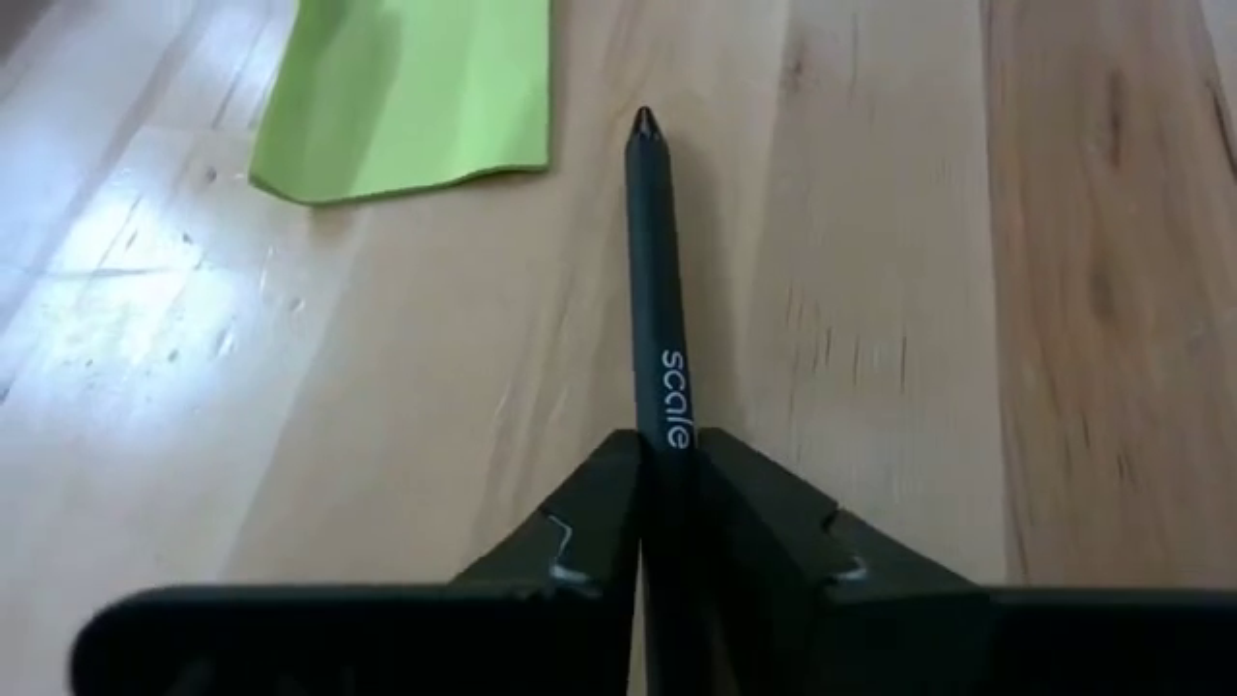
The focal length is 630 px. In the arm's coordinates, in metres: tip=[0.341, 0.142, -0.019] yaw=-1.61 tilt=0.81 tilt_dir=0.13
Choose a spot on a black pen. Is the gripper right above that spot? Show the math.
Black pen: at (652, 290)
Spot straight below the gripper: (680, 462)
Offset right in the image ≈ -0.002 m
Offset up in the image ≈ 0.025 m
Image right, in the arm's axes = (cos(yaw), sin(yaw)) = (cos(-1.61), sin(-1.61)) = (-0.039, -0.999)
Image up, in the arm's axes = (-sin(yaw), cos(yaw)) = (0.999, -0.039)
Move = offset right · image right + offset up · image up = -0.002 · (-0.039, -0.999) + 0.025 · (0.999, -0.039) = (0.025, 0.001) m
Target = tip + move = (0.341, 0.142) + (0.025, 0.001) = (0.366, 0.143) m
Length of the move = √(0.025² + 0.001²) = 0.025 m
Lined up (within 0.02 m)? 0.025 ≥ 0.02, so no
